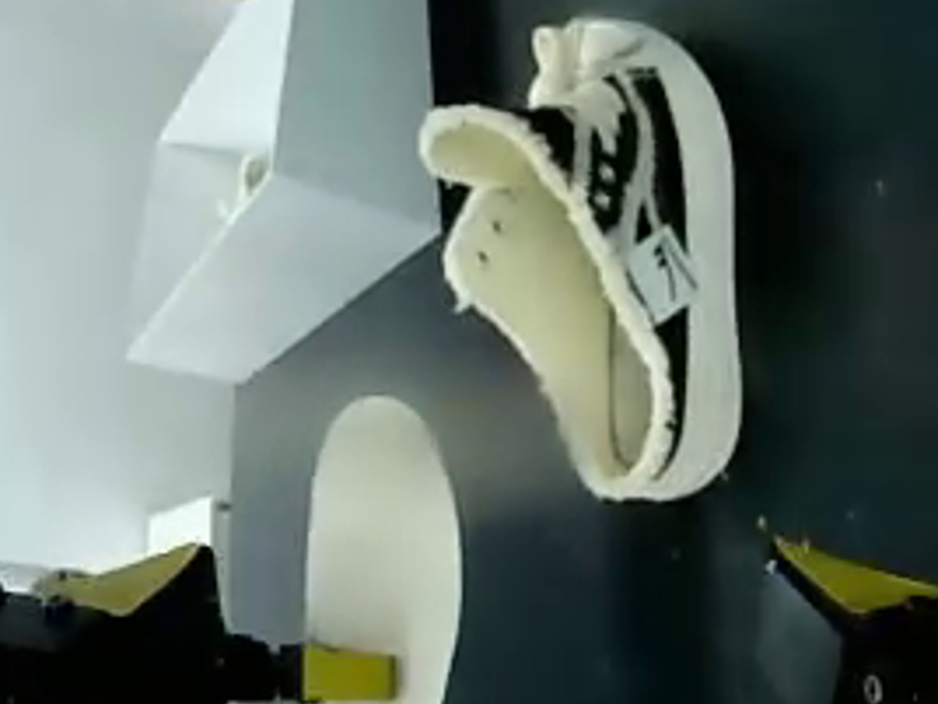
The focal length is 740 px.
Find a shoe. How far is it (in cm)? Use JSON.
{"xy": [635, 281], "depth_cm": 30.6}
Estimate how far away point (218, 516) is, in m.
1.168
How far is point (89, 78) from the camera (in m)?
1.635
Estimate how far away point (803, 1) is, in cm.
34.2
